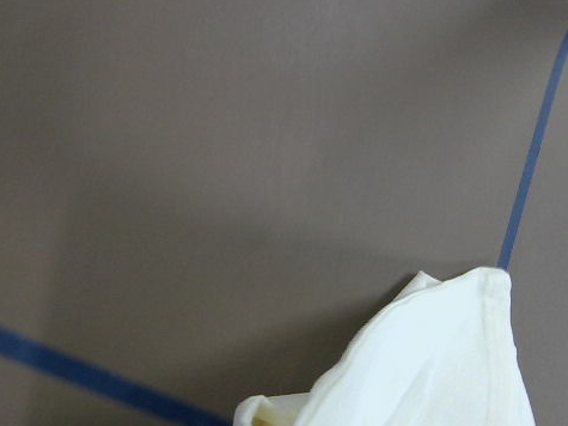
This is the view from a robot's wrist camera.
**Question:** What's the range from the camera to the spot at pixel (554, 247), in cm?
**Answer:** around 42.3 cm

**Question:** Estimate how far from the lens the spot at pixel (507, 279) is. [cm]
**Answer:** around 37.9 cm

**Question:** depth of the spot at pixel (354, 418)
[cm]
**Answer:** around 25.4 cm

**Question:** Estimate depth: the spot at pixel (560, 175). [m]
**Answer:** around 0.431 m

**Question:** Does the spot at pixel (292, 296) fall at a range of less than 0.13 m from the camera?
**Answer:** no

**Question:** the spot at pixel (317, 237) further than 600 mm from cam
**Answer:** no

